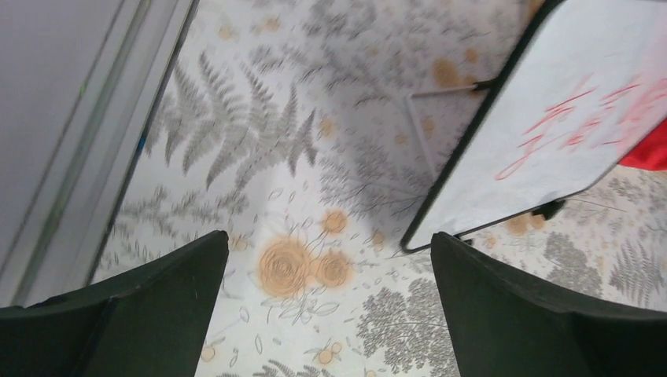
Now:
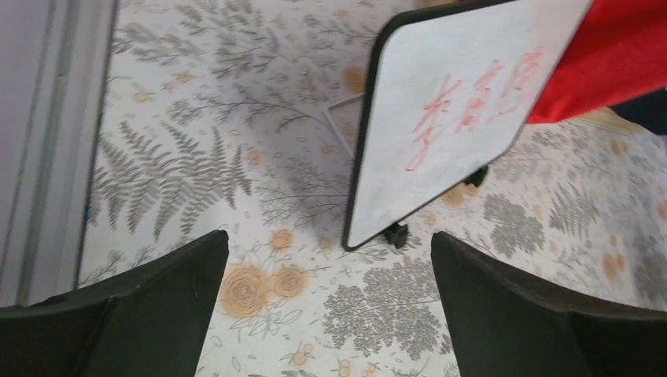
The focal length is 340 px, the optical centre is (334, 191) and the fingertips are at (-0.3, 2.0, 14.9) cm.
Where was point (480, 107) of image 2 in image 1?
[593, 128]
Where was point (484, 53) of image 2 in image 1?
[630, 62]
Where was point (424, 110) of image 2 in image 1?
[545, 111]
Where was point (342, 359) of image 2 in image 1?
[369, 369]
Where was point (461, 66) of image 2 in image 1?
[603, 69]
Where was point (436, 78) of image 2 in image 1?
[576, 75]
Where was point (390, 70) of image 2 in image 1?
[542, 47]
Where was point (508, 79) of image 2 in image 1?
[633, 104]
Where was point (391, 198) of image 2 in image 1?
[468, 205]
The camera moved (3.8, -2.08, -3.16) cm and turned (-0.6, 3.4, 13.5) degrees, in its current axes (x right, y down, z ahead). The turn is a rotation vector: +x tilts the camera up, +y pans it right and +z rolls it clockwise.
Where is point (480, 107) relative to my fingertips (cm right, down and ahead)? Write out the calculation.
In image 1: (593, 128)
Lens distortion: small
Without the rotation = (593, 128) rotated by (0.6, -3.4, -13.5) degrees = (542, 73)
Shift in x = 542 - 480 = 62 px
Pixels from centre = 542 - 334 = 208 px
Depth = (focal length · move right - pixels from centre · move ahead) / shift = (340 · 3.8 - 208 · (-3.16)) / 62 = (1292 - (-657.28)) / 62 = 1949.28 / 62 = 31.4 cm
Right of the camera ≈ 13.7 cm
Down from the camera ≈ -7.8 cm
Offset = (right, down, depth) - fingertips = (13.7, -7.8, 31.4) - (-0.3, 2.0, 14.9) = (14.0, -9.8, 16.5) cm
Would closing now pinch that exact spot? no
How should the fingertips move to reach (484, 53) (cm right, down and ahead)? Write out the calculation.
In image 1: (630, 62)
Lens distortion: small
Without the rotation = (630, 62) rotated by (0.6, -3.4, -13.5) degrees = (561, 3)
Shift in x = 561 - 484 = 77 px
Pixels from centre = 561 - 334 = 227 px
Depth = (focal length · move right - pixels from centre · move ahead) / shift = (340 · 3.8 - 227 · (-3.16)) / 77 = (1292 - (-717.32)) / 77 = 2009.32 / 77 = 26.1 cm
Right of the camera = (x - centre x) · depth / focal length = (484 - 334) · 26.1 / 340 = 11.5 cm
Down from the camera = (y - centre y) · depth / focal length = (53 - 191) · 26.1 / 340 = -10.6 cm
Offset = (right, down, depth) - fingertips = (11.5, -10.6, 26.1) - (-0.3, 2.0, 14.9) = (11.8, -12.6, 11.2) cm
Would closing now pinch that exact spot? no
